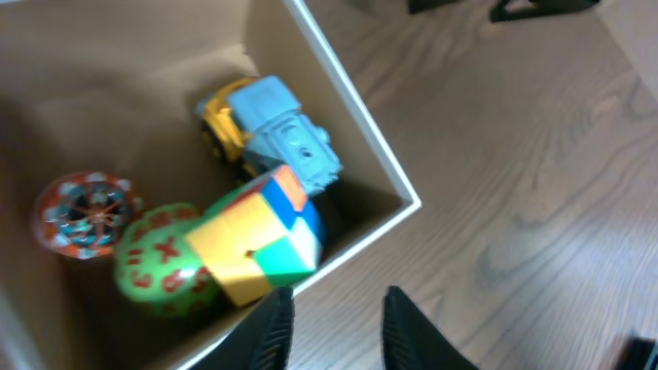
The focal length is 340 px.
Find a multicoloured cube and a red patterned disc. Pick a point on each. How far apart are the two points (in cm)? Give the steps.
Multicoloured cube: pixel (261, 236), depth ~ 16.0 cm
Red patterned disc: pixel (84, 210), depth ~ 18.4 cm
Gap in the image plane ~ 10.5 cm
Depth gap = 18.4 - 16.0 = 2.4 cm
Straight-line distance = sqrt(gap in the image plane**2 + depth gap**2) = sqrt(10.5**2 + 2.4**2) = 10.8 cm
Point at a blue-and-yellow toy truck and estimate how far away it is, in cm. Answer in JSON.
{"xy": [273, 130], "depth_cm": 20.4}
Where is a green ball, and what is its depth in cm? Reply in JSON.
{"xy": [154, 261], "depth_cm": 16.9}
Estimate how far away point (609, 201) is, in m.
0.43
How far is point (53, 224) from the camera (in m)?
0.17
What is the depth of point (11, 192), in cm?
19.2
